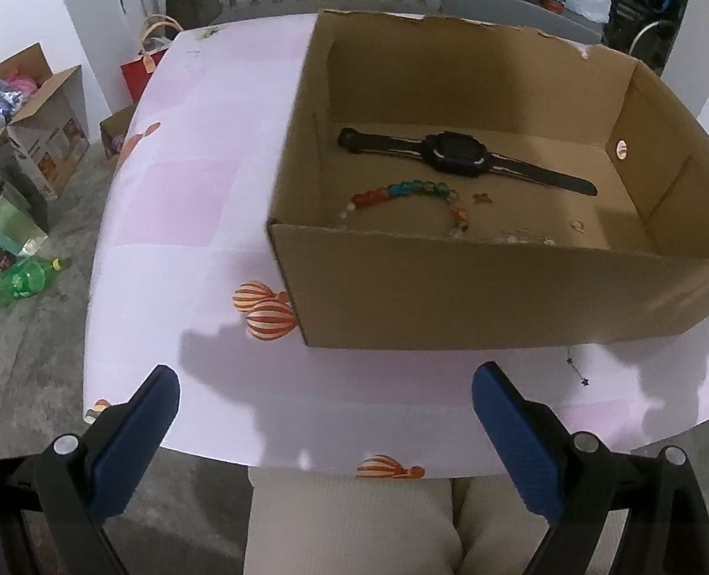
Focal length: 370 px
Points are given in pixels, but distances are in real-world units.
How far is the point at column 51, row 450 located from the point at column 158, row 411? 3.5 cm.
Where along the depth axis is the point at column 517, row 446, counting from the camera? 8.0 cm.
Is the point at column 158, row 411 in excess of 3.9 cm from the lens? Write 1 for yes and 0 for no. 1
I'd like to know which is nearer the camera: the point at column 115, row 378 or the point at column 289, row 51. The point at column 115, row 378.
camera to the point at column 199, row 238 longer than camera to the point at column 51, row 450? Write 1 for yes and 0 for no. 1
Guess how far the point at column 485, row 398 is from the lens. 10.0 cm.
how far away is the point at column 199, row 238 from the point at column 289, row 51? 31.4 cm.
